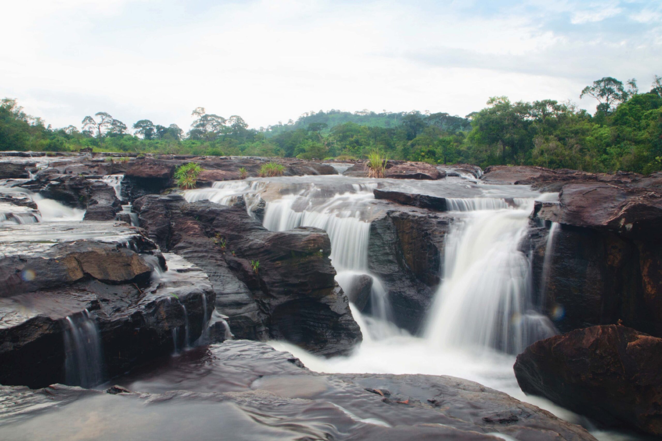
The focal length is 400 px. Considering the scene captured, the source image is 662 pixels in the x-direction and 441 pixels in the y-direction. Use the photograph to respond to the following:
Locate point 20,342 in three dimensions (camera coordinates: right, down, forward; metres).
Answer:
(-2.73, 1.07, 3.54)

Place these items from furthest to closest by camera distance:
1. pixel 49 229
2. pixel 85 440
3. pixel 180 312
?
pixel 49 229
pixel 180 312
pixel 85 440

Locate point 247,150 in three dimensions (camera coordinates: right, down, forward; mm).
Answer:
(-10536, -8859, 50656)

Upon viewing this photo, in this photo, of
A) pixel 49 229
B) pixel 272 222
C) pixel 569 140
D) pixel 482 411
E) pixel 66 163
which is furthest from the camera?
pixel 569 140

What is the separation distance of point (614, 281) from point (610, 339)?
3.01 metres

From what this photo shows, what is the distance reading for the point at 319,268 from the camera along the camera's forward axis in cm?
734

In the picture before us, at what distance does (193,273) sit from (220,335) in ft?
3.29

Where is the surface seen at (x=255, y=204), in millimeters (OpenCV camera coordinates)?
(-2258, -465, 12047)

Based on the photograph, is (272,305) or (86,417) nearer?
(86,417)

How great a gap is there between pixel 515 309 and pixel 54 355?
23.4 feet

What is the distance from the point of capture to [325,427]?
278 cm

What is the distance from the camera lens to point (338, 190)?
1298cm

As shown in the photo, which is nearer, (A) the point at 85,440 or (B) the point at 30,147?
(A) the point at 85,440

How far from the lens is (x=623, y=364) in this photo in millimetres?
4367

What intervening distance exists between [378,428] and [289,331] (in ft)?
14.7

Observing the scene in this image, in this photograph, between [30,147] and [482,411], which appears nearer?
[482,411]

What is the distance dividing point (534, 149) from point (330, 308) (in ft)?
83.2

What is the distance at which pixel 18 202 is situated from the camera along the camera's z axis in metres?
10.0

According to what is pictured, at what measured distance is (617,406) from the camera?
4500 mm

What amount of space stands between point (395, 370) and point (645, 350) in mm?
3467

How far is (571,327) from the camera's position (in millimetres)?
7195

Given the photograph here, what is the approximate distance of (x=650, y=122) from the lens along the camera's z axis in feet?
93.5

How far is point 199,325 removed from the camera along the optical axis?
5133 millimetres
